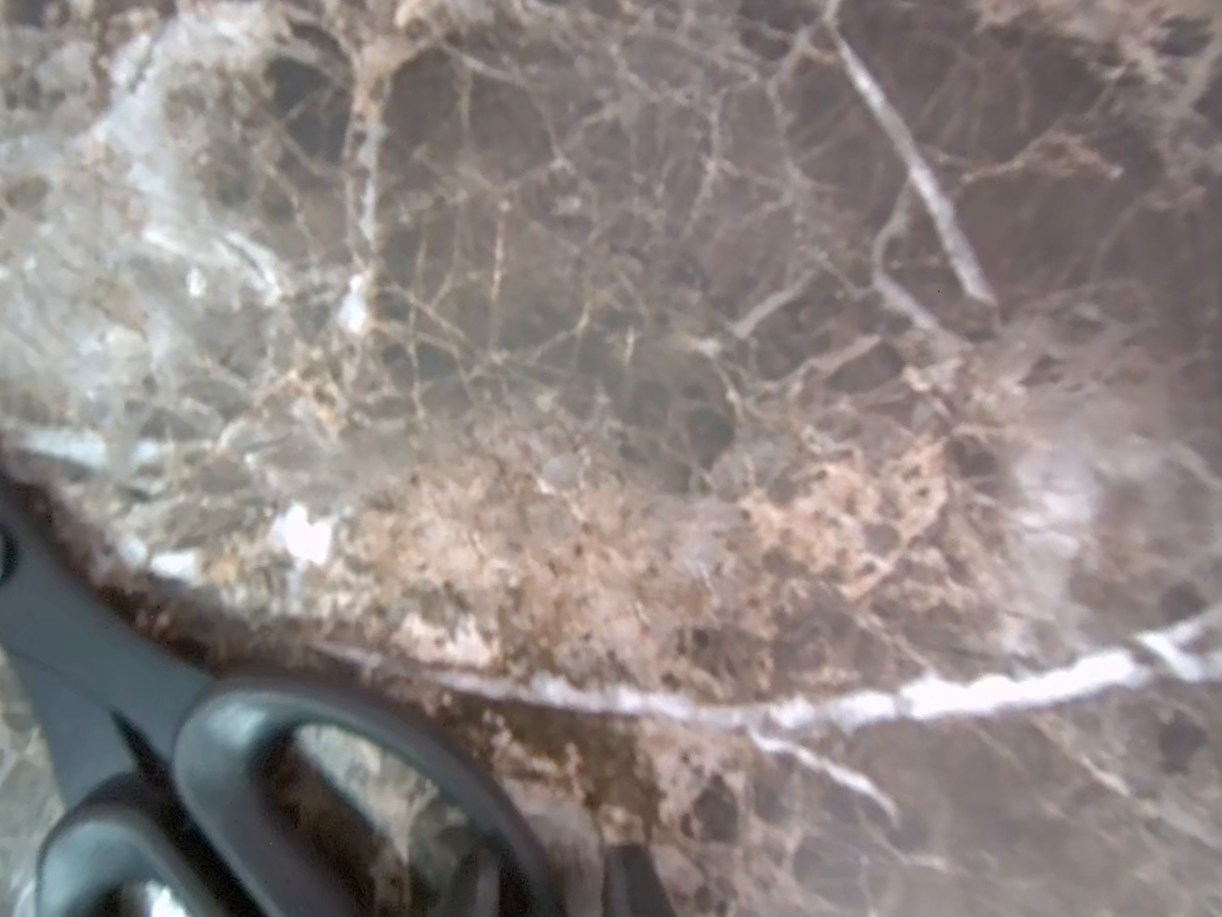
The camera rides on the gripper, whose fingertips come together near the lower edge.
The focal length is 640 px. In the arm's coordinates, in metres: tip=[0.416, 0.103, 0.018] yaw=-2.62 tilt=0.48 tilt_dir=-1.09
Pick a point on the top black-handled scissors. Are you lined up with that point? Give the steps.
Top black-handled scissors: at (160, 739)
Where the gripper would land: (542, 892)
Error right in the image ~ -0.057 m
Error up in the image ~ 0.021 m
Image right, in the arm's axes = (cos(yaw), sin(yaw)) = (cos(-2.62), sin(-2.62)) = (-0.867, -0.498)
Image up, in the arm's axes = (-sin(yaw), cos(yaw)) = (0.498, -0.867)
Move = error right * image right + error up * image up = -0.057 * (-0.867, -0.498) + 0.021 * (0.498, -0.867) = (0.060, 0.010) m
Target = tip + move = (0.416, 0.103) + (0.060, 0.010) = (0.476, 0.113) m
Length of the move = sqrt(0.060**2 + 0.010**2) = 0.061 m
Lined up (within 0.02 m)? 0.061 >= 0.02, so no
